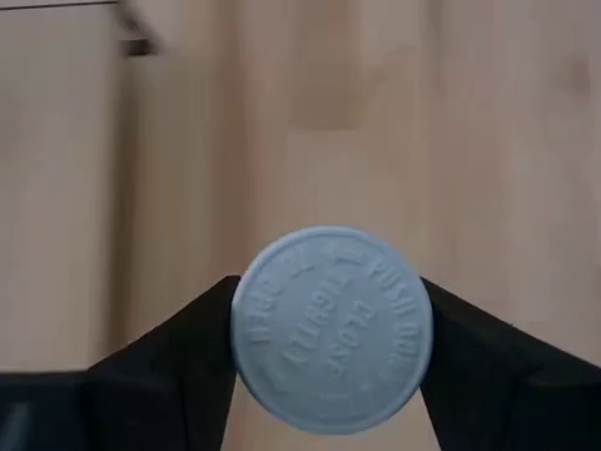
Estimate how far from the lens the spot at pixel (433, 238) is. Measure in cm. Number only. 24.6
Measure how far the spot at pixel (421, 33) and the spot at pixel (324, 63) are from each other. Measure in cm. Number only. 6.4
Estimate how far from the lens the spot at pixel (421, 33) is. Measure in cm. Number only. 26.1
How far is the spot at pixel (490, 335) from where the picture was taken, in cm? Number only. 7.3
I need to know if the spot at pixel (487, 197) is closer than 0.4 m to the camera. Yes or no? Yes.
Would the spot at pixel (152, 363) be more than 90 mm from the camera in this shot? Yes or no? No.
